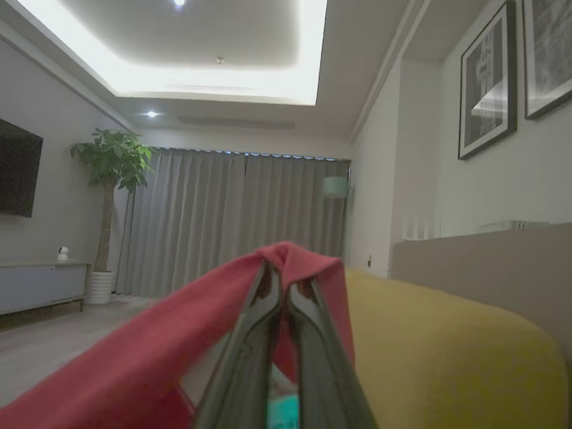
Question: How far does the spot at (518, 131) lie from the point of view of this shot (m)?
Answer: 1.23 meters

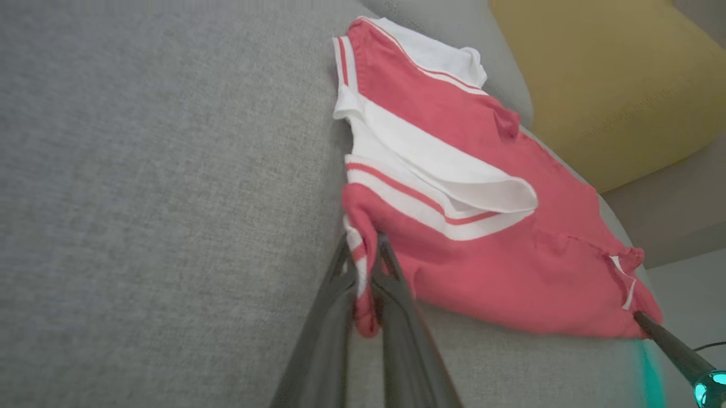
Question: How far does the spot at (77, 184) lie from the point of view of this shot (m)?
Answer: 0.08 meters

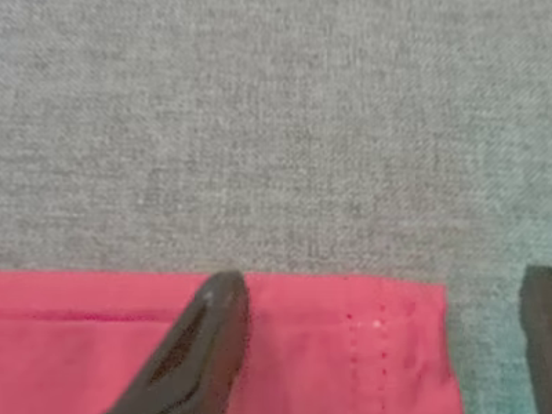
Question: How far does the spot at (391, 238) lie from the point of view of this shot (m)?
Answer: 0.12 meters

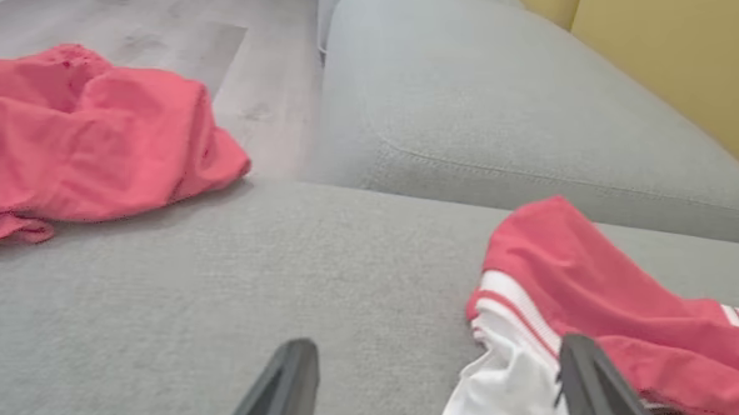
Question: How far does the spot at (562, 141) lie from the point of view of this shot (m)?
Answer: 0.70 meters

